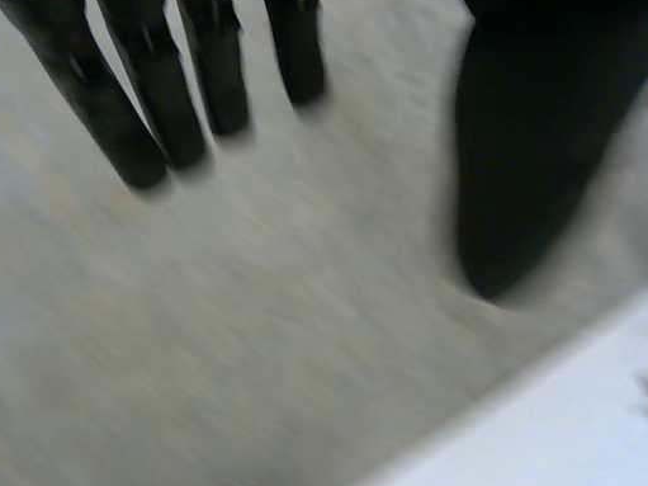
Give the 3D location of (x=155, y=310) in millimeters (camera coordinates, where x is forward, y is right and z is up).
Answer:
(529, -183, -73)

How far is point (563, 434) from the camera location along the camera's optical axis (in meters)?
0.526

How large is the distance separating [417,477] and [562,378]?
0.666 ft

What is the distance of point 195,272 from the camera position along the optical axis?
53.8 centimetres

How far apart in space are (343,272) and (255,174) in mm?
148

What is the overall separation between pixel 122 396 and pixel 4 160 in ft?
0.924

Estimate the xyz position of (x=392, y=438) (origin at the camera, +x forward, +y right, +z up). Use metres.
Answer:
(0.573, 0.077, -0.223)

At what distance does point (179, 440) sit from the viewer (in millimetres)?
529

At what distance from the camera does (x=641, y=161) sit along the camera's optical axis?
0.662 meters

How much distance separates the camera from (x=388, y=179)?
0.585m

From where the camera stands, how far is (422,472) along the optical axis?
0.537 metres

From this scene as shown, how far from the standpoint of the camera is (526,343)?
2.014 feet

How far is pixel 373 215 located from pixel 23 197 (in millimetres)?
383

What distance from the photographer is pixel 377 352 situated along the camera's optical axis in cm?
57.3

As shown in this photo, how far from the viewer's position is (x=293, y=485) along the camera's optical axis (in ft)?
1.800

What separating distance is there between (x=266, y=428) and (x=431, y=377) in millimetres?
198

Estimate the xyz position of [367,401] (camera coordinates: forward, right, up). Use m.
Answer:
(0.568, 0.048, -0.180)

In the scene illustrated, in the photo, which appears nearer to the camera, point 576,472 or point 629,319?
point 576,472

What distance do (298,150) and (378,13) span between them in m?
0.195
